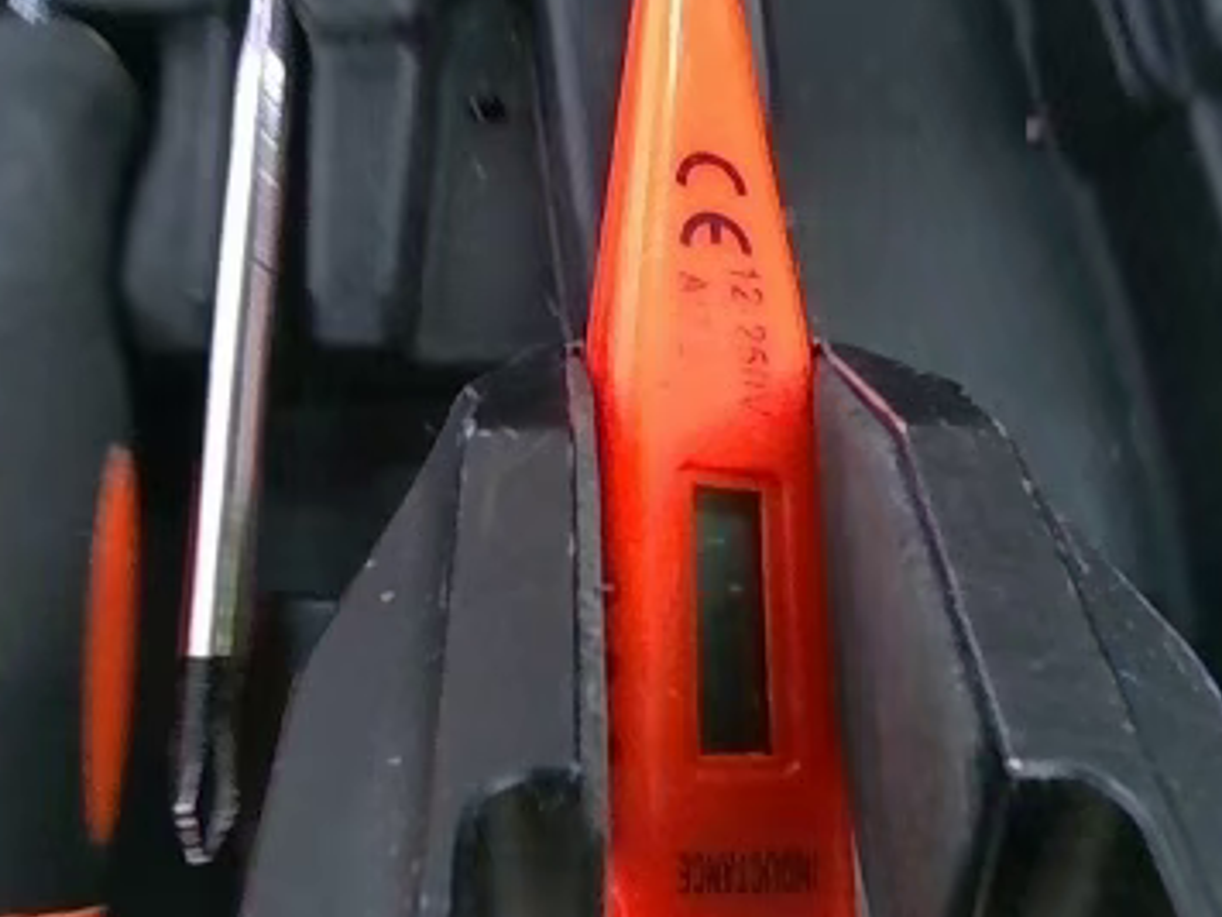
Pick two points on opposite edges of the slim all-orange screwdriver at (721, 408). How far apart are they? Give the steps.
True size ≈ 1.5 cm
Edge pixels: (596, 411), (812, 406)
Size in the image = √((812 - 596)² + (411 - 406)²) = 216 px
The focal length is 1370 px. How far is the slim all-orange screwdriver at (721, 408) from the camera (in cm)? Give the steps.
Distance = focal length · true size / size in the image = 1370 · 1.5 / 216 = 9.5 cm
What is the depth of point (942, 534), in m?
0.071
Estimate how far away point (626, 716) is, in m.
0.082
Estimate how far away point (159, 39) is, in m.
0.121
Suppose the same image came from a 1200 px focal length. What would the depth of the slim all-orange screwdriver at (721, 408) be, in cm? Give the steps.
Distance = focal length · true size / size in the image = 1200 · 1.5 / 216 = 8.3 cm
